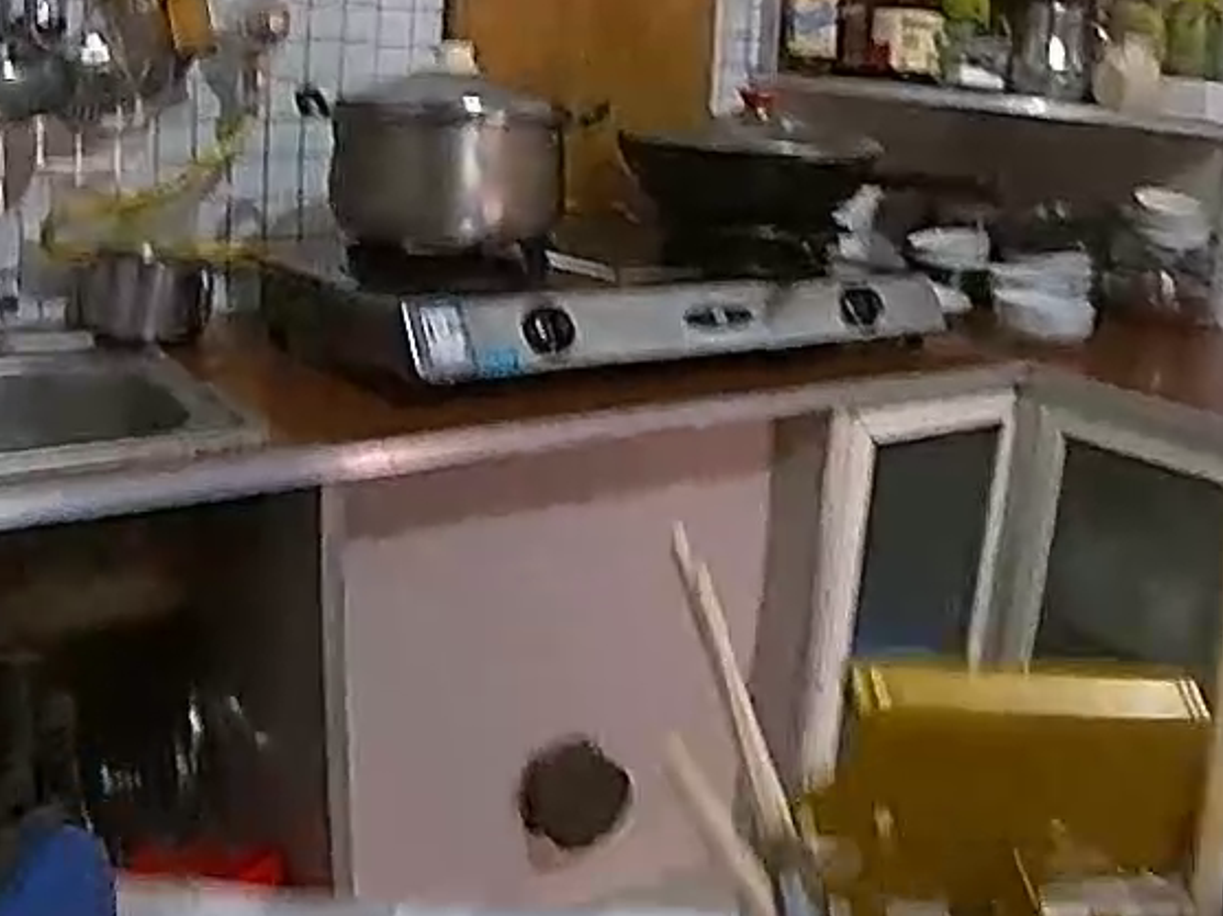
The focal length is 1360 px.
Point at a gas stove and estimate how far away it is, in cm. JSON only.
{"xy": [593, 299], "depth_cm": 129.9}
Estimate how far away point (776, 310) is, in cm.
144.0
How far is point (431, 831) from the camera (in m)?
1.288
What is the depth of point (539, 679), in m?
1.338
